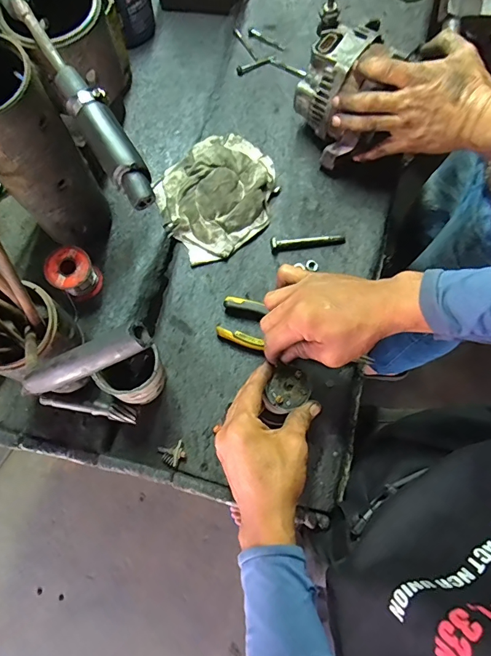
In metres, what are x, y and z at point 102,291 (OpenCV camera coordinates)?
(-0.190, -0.048, 0.529)

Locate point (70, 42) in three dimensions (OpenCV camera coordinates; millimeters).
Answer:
(-149, -243, 343)

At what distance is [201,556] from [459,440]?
1.069 metres

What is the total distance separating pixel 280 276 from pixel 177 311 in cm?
16.4

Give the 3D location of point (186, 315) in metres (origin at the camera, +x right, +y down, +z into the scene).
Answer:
(-0.078, -0.016, 0.530)

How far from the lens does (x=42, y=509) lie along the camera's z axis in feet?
4.028

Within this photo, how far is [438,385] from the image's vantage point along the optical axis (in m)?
1.345

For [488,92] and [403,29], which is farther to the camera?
[403,29]

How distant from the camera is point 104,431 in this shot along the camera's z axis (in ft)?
1.580

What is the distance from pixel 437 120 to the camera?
47.4 cm

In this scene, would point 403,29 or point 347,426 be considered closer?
point 347,426

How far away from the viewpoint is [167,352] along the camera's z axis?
51.7 centimetres

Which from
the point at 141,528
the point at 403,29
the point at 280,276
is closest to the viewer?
the point at 280,276

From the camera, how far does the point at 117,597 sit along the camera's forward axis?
1.194 meters

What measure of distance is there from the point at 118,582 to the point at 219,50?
1371 millimetres

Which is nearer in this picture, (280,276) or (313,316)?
(313,316)

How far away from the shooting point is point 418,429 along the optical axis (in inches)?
19.81

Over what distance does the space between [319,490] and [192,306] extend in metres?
0.276

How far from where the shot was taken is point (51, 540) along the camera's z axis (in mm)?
1229

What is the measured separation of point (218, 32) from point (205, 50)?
43 millimetres

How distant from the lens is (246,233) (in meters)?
0.559

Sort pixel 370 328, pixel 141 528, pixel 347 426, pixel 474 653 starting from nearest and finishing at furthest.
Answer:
pixel 474 653 → pixel 370 328 → pixel 347 426 → pixel 141 528

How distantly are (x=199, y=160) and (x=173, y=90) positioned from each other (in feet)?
0.447
